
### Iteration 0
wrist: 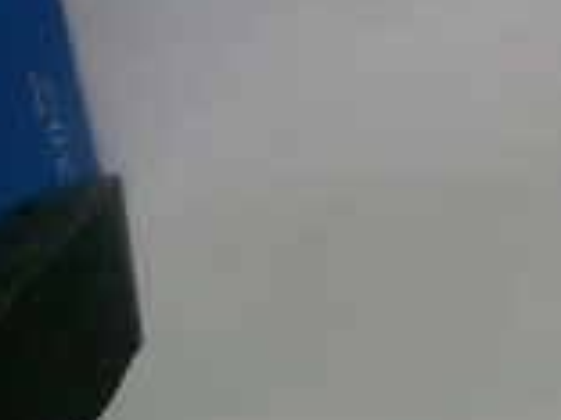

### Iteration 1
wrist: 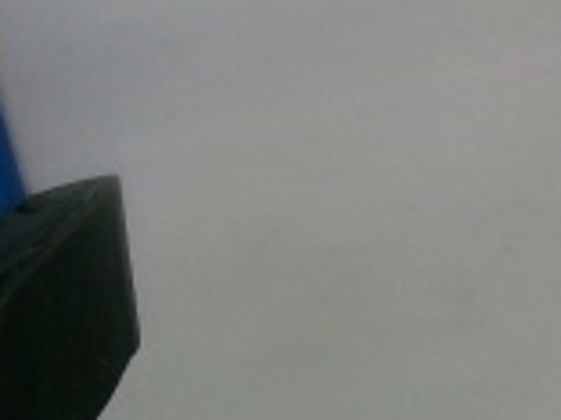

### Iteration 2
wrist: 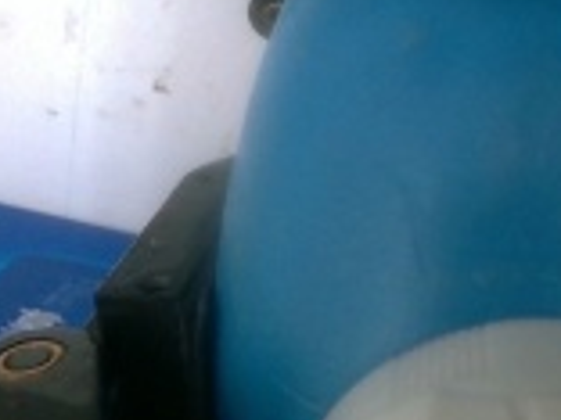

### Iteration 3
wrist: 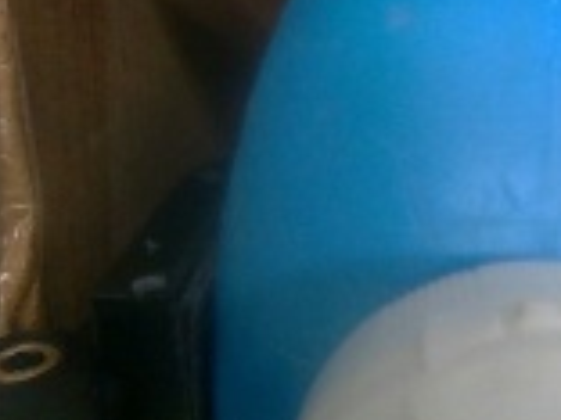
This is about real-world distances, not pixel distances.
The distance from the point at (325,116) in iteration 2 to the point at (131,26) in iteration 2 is 324 millimeters.
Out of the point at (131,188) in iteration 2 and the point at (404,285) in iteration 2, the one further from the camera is the point at (131,188) in iteration 2.
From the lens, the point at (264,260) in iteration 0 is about 280 millimeters away.
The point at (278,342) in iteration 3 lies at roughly 74 millimeters from the camera.
